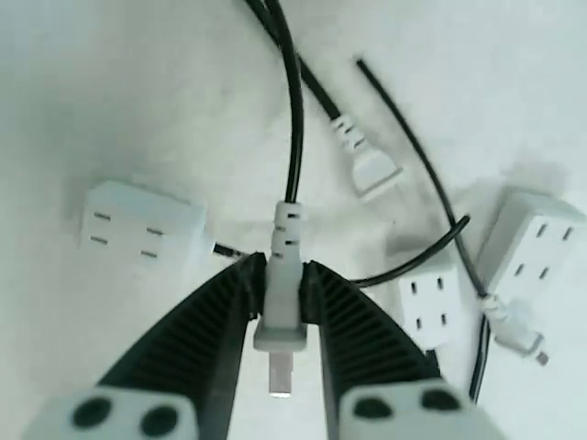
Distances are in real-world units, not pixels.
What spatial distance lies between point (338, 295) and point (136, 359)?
5.3cm

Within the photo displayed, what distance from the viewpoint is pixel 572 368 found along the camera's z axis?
235mm

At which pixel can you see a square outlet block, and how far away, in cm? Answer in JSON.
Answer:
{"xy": [138, 230], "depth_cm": 19.3}

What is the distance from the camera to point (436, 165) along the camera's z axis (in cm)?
19.0

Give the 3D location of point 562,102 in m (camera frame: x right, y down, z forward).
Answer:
(0.116, -0.052, 0.183)

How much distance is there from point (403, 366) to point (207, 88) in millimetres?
135

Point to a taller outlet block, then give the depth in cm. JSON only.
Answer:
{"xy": [532, 240], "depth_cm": 18.4}

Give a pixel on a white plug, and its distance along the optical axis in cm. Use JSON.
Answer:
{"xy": [277, 307], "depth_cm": 12.6}

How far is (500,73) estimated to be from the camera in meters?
0.18

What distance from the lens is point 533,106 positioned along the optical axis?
18.3cm

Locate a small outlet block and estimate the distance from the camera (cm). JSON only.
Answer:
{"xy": [424, 307], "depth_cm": 19.6}

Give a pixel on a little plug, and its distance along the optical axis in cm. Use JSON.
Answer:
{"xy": [509, 323], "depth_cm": 20.7}

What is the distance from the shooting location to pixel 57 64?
167 millimetres

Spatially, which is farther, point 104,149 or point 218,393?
point 104,149

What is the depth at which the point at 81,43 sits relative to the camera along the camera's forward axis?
0.17m

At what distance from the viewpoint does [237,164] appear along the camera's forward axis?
7.28 inches

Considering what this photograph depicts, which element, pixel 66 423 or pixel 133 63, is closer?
pixel 66 423

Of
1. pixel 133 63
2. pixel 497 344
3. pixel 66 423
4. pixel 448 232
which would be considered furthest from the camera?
pixel 497 344

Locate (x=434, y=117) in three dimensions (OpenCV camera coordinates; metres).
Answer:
(0.059, -0.045, 0.183)

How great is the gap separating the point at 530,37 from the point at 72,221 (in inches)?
8.47

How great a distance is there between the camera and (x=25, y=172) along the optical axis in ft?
0.59
